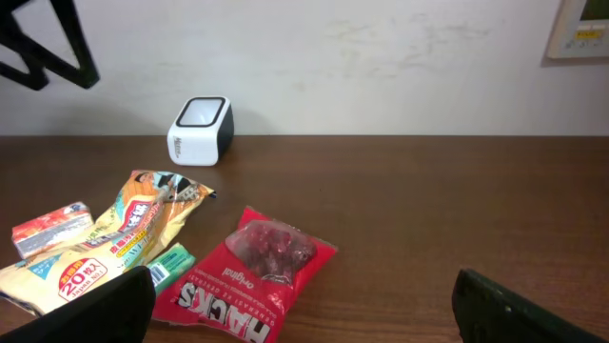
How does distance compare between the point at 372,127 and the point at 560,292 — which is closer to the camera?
the point at 560,292

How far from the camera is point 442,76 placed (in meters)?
0.544

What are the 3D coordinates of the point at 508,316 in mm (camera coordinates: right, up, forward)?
(48, -34, 70)

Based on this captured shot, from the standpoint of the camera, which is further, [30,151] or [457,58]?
[30,151]

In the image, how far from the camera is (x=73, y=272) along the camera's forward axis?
0.287 metres

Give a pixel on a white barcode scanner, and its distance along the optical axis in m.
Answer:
(200, 128), 0.518 m

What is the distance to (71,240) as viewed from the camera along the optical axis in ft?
1.170

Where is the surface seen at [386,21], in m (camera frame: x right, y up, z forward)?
(0.142, 0.248, 0.513)

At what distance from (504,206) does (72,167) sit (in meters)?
0.701

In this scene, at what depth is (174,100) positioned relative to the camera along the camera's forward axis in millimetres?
632

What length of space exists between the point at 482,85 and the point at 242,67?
17.21 inches

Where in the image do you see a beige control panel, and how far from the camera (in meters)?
(580, 29), 0.480 meters

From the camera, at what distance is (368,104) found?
0.586 meters

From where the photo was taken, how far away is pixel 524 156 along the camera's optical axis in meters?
0.503

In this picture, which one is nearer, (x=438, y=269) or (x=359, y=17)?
(x=438, y=269)

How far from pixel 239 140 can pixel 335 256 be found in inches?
14.31

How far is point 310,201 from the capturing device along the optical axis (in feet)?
1.396

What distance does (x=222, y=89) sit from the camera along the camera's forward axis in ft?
1.992

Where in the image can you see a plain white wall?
[381,56]

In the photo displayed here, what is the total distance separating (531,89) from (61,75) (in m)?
0.661
